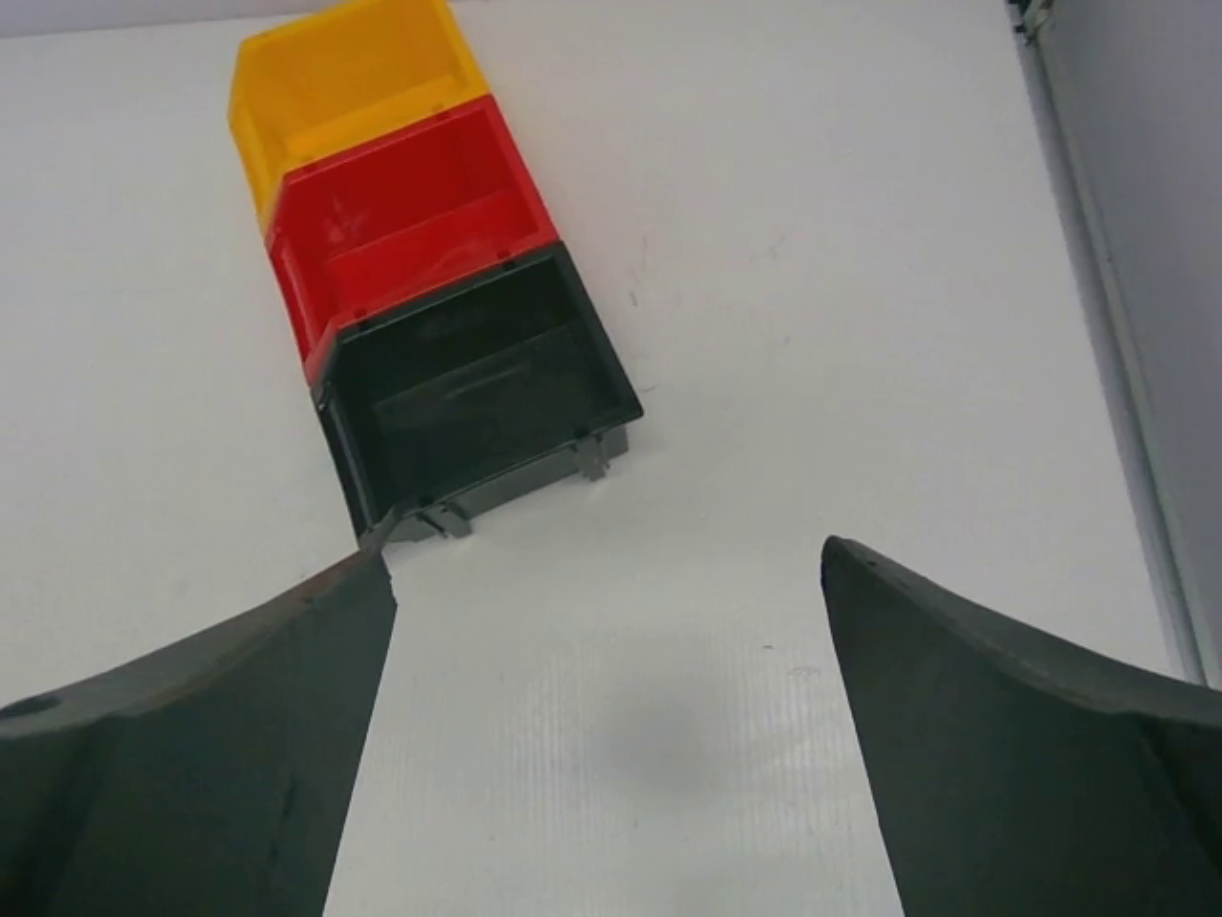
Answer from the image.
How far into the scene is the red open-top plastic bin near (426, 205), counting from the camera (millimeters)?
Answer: 514mm
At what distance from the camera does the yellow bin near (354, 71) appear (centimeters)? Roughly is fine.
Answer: 54cm
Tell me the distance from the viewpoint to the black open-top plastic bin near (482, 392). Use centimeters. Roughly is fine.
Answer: 48cm
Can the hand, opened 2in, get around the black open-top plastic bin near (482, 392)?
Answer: No
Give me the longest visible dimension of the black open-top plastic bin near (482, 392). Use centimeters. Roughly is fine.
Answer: 18cm
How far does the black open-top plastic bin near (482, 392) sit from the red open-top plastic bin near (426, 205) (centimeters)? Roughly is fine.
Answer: 15cm
